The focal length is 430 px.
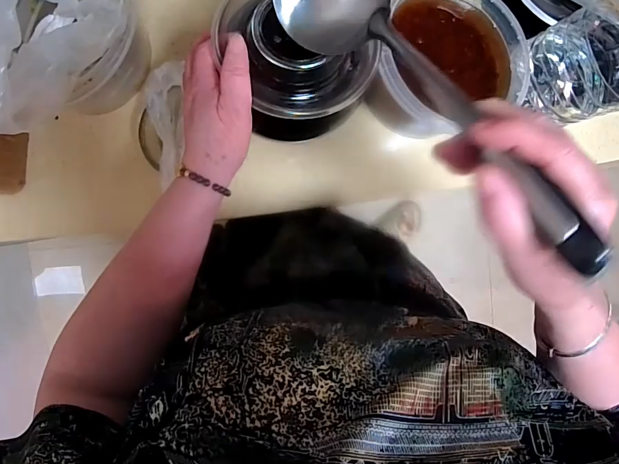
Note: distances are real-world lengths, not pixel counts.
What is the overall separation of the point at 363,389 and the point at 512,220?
0.120m

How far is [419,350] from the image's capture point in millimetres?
244

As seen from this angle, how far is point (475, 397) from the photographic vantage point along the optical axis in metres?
0.219

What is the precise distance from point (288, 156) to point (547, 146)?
38.1 cm

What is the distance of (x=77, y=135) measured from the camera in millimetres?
487

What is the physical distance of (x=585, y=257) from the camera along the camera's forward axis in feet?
0.540

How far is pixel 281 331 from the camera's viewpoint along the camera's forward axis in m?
0.248

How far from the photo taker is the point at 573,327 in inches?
8.99

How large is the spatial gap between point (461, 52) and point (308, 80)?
0.667 feet

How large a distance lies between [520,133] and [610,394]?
23.8cm

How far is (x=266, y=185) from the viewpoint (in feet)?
1.686

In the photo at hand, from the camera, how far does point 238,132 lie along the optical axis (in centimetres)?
31.5

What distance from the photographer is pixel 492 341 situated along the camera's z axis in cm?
25.3

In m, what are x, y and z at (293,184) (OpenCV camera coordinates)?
(-0.020, -0.058, 0.523)

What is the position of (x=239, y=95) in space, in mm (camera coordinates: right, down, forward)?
(-54, -102, 309)

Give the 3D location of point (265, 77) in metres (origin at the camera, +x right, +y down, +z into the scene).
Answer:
(-0.038, -0.130, 0.345)
